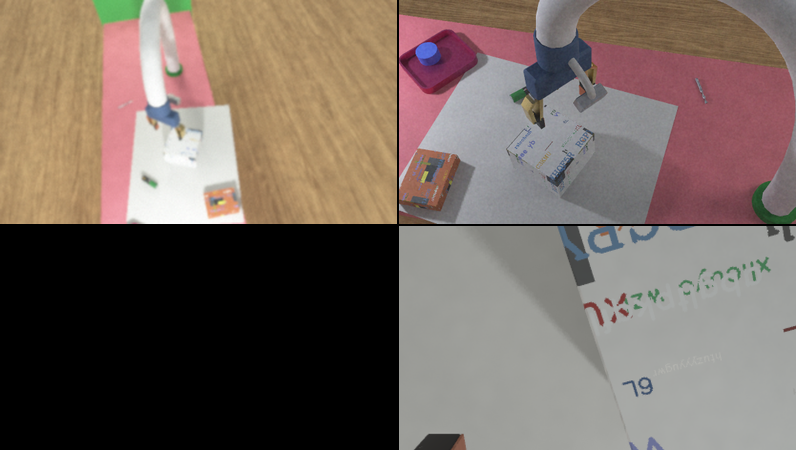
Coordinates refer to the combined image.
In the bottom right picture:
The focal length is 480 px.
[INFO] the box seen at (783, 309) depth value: 6 in
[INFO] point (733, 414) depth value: 7 in
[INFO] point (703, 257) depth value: 6 in
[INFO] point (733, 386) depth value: 6 in
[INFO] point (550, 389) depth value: 10 in
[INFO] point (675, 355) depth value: 6 in
